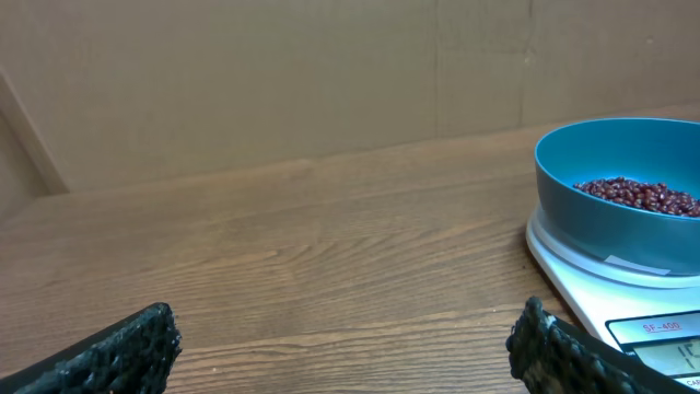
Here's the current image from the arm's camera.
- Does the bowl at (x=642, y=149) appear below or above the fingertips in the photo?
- In the photo, the bowl at (x=642, y=149) is above the fingertips.
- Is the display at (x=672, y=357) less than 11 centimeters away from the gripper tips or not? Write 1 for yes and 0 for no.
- 0
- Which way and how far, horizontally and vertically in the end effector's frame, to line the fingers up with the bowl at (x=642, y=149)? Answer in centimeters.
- To center the bowl at (x=642, y=149) on the tool axis, the gripper moves 27.6 centimeters to the right and 3.3 centimeters down.
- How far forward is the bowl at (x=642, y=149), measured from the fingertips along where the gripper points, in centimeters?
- About 25.0 centimeters along the axis.
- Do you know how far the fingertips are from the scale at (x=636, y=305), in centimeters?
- 26.4 centimeters from the fingertips.
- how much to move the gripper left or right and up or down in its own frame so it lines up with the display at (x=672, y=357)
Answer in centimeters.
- Move 20.4 centimeters to the right and 11.7 centimeters down.
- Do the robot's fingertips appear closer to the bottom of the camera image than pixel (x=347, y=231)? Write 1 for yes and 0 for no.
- 1.
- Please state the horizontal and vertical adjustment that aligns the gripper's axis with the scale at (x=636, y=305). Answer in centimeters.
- The sideways and vertical offset from the gripper's axis to the scale at (x=636, y=305) is 20.6 centimeters to the right and 10.9 centimeters down.
